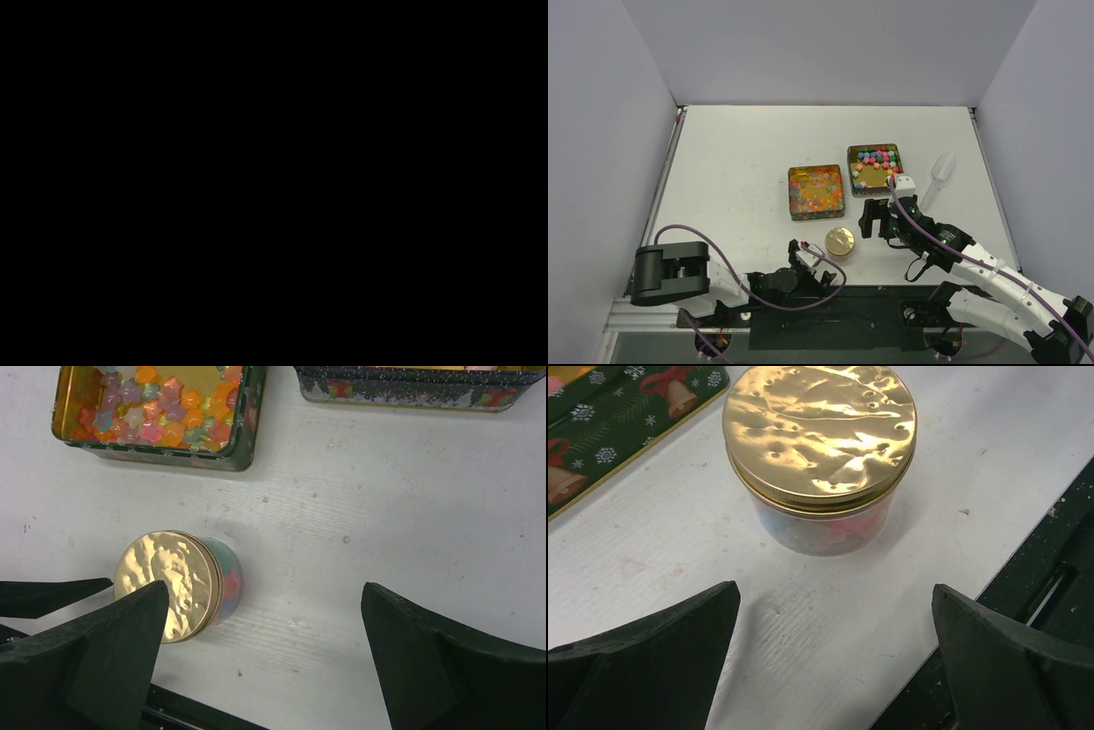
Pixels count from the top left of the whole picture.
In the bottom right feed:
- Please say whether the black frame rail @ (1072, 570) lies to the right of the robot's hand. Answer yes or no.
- Yes
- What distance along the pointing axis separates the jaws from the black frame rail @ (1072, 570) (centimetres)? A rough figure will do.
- 4 cm
